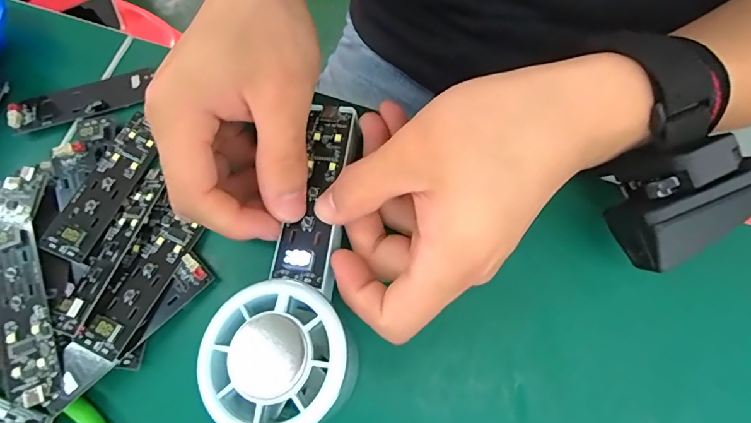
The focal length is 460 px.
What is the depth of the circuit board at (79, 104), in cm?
28.8
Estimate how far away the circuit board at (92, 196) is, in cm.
25.7
